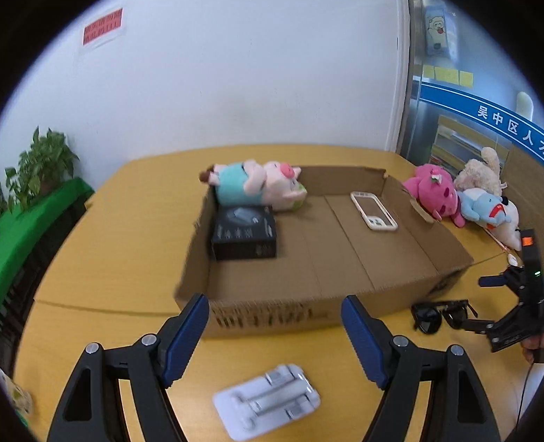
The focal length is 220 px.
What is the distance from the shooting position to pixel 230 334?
0.224m

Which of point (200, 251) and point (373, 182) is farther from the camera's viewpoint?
point (373, 182)

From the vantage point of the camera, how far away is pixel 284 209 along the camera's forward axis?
0.449m

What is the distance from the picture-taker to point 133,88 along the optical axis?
63.8cm

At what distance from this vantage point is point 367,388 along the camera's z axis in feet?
0.584

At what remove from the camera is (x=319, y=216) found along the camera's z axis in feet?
1.467

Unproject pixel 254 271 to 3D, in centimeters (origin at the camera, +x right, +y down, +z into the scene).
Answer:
(-2.7, 7.7, 32.1)

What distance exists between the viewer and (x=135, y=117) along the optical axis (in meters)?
0.717

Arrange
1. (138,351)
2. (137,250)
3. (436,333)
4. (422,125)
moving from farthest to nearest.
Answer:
(422,125) → (137,250) → (436,333) → (138,351)

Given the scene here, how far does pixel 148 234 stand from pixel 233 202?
19.5cm

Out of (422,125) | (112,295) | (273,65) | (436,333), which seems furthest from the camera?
(422,125)

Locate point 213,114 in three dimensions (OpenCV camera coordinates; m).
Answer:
(-0.241, -0.446, 0.789)

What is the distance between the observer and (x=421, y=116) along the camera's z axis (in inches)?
31.24

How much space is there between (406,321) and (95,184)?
1319 millimetres

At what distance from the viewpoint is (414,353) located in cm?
5.5

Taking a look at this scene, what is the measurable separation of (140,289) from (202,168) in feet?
1.558

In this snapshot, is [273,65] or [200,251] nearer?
[200,251]

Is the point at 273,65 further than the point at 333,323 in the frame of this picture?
Yes

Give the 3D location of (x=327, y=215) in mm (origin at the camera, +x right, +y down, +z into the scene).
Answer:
(119, -12, 450)

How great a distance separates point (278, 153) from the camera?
797mm

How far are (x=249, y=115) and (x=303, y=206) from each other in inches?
21.89

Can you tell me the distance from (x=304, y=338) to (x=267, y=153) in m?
0.698

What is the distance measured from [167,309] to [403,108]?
1.227 meters
